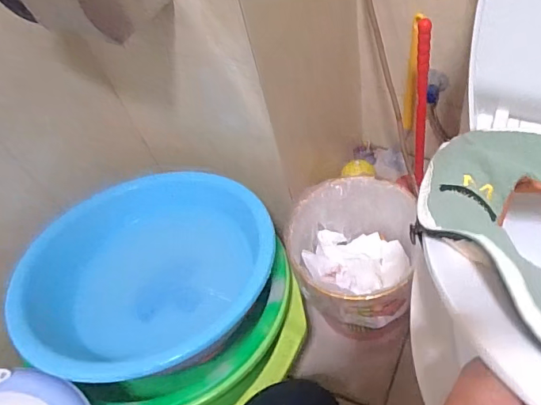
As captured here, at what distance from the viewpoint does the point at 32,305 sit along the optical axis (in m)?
0.675

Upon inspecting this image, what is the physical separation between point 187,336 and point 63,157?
369 millimetres

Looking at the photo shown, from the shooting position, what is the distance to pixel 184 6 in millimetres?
608

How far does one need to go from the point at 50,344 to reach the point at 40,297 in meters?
0.065

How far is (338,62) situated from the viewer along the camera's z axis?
903 millimetres

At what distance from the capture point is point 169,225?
78.0 cm

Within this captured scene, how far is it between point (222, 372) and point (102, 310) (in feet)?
0.643

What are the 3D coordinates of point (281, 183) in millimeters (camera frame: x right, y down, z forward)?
(25, -35, 831)

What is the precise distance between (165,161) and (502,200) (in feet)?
2.271

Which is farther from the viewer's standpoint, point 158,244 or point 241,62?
point 158,244

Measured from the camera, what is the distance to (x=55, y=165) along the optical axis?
2.764ft

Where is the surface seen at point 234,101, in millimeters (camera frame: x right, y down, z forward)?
(-47, -150, 721)

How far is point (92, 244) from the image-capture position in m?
0.738

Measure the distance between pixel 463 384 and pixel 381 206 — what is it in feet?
1.698

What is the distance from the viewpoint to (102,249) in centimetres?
74.3

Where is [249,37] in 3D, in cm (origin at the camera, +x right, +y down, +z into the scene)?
(-2.2, -20.4, 59.4)

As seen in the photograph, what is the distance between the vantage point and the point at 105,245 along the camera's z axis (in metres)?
0.745

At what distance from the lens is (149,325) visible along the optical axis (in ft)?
2.369

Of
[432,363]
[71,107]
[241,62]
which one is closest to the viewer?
[432,363]

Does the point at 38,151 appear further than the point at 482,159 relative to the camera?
Yes

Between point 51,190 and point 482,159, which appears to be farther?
point 51,190

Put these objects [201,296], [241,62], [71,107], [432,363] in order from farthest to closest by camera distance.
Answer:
[71,107] → [201,296] → [241,62] → [432,363]

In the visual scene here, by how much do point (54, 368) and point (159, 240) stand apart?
21.7 centimetres
